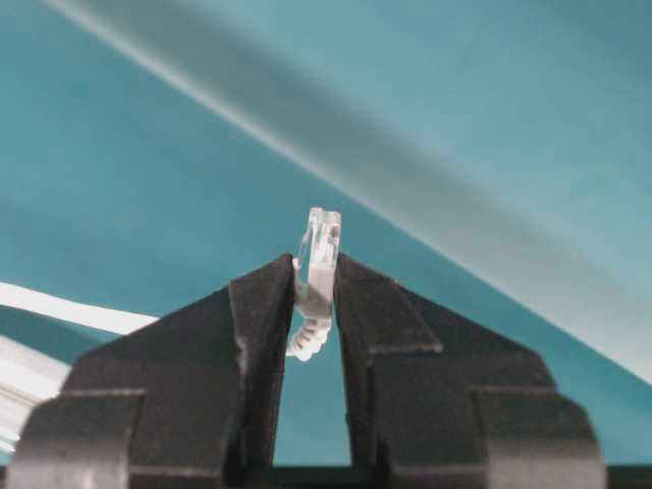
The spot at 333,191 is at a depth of 34.1 centimetres.
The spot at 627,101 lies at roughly 30.3 centimetres from the camera.
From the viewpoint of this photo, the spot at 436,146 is 32.4 centimetres away.
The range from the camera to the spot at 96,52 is 32.1 centimetres.
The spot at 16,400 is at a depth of 22.2 centimetres.
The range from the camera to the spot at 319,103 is 32.1 centimetres.
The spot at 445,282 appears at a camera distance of 35.2 centimetres.
